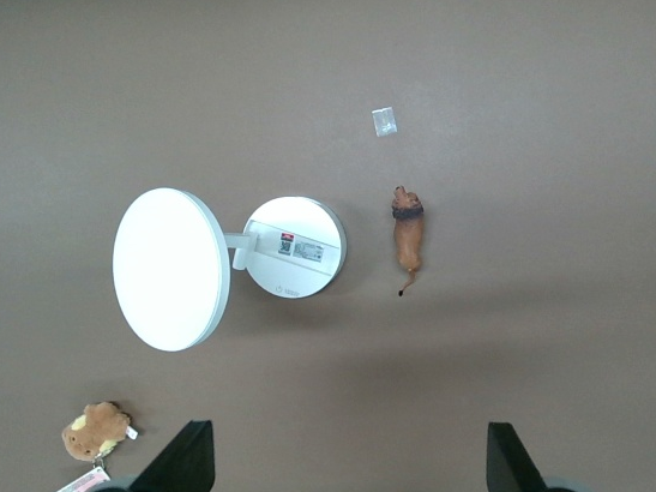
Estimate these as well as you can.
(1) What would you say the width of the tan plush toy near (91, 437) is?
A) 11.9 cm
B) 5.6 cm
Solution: B
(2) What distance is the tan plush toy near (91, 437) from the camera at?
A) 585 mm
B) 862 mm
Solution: A
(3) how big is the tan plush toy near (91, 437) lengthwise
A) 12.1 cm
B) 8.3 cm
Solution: B
